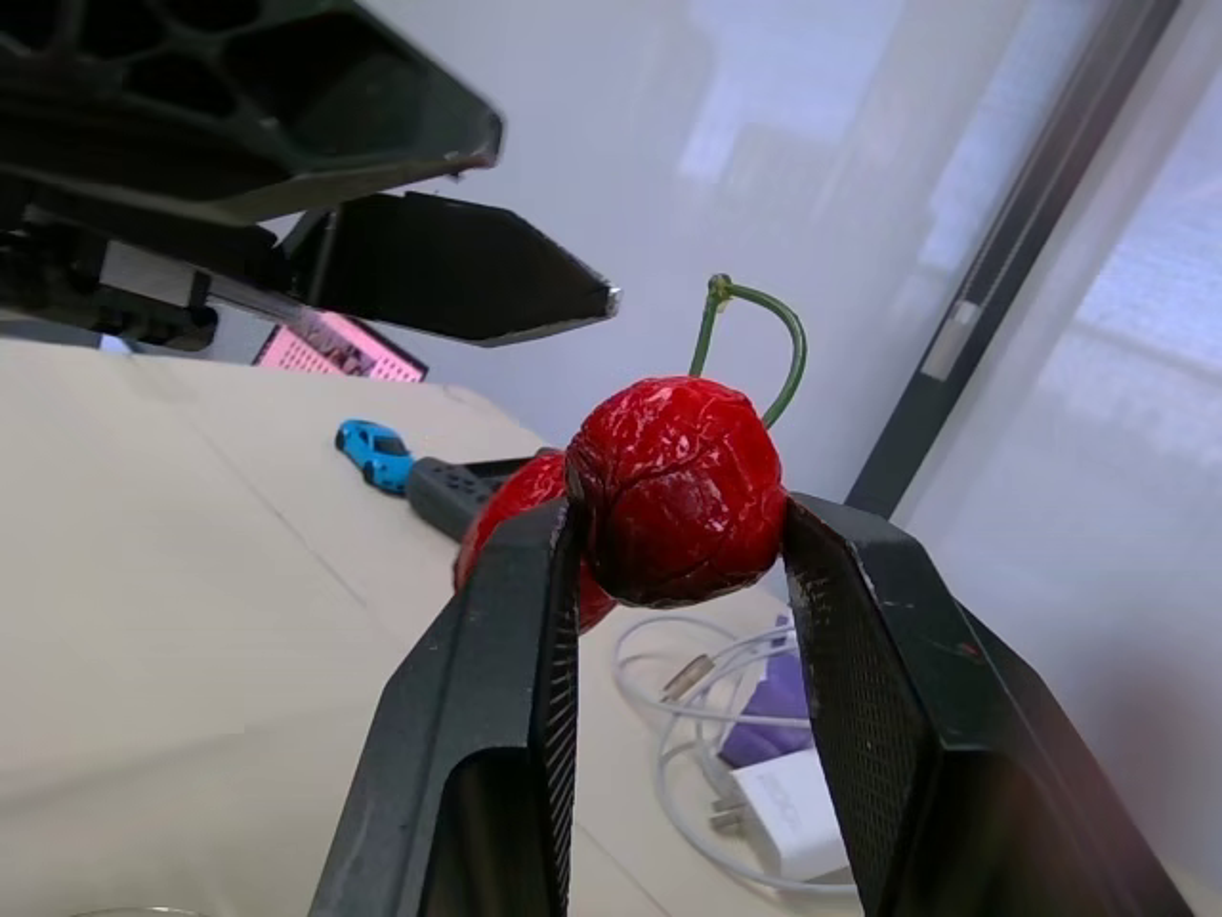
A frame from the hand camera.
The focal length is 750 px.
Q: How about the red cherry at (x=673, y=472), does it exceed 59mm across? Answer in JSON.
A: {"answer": false}
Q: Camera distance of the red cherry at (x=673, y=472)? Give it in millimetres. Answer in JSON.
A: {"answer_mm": 91}
